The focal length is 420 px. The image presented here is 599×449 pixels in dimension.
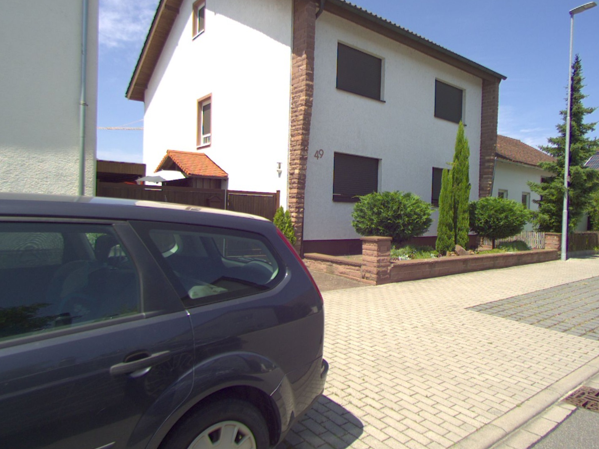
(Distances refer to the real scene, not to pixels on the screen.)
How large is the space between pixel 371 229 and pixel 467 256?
2.38m

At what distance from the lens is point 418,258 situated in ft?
29.8

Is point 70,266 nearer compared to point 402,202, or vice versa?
point 70,266

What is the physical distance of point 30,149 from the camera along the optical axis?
23.8ft

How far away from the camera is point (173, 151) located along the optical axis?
16.6 meters

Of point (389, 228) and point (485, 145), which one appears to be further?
point (485, 145)

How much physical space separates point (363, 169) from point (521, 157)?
985cm

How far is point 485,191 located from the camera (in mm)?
15851

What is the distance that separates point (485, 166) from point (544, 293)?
912cm

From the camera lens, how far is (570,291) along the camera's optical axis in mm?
8032

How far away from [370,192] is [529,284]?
4096mm

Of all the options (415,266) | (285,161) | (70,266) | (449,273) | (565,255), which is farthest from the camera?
(565,255)

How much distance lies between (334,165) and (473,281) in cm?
464

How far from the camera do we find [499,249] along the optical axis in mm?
12573

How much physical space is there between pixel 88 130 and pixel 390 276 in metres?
6.31

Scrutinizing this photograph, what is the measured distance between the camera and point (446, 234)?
1188 cm

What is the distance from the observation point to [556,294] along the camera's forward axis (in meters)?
7.69

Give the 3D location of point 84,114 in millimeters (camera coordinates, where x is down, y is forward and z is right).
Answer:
(-1896, 7561, -3845)

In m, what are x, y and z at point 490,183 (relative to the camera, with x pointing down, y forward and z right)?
(-1.50, 15.76, 7.34)

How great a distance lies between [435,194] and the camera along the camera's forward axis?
14453 millimetres

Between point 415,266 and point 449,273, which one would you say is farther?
point 449,273

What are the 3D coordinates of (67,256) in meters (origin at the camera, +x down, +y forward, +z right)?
(0.21, 2.84, -1.55)

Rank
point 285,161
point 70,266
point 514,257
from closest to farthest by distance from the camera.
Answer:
point 70,266 < point 285,161 < point 514,257
